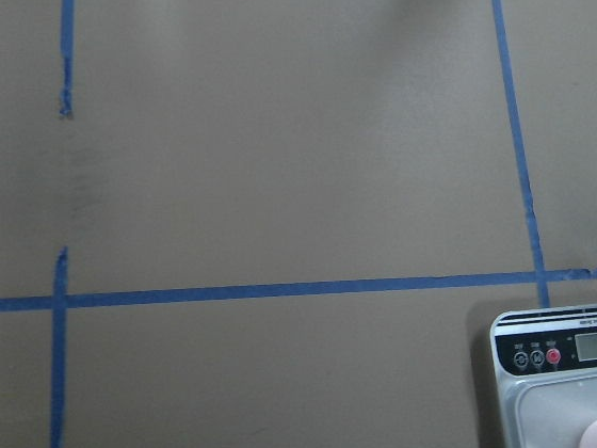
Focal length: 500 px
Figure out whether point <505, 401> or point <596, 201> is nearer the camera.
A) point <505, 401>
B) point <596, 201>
A
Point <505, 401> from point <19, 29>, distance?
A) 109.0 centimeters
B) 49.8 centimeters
B
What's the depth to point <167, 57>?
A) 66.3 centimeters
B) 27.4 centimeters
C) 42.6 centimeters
C
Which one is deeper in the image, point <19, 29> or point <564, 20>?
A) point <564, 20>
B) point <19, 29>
A
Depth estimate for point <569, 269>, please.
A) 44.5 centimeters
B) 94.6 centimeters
A
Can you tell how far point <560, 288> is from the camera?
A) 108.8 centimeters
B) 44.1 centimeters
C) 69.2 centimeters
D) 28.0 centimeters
B
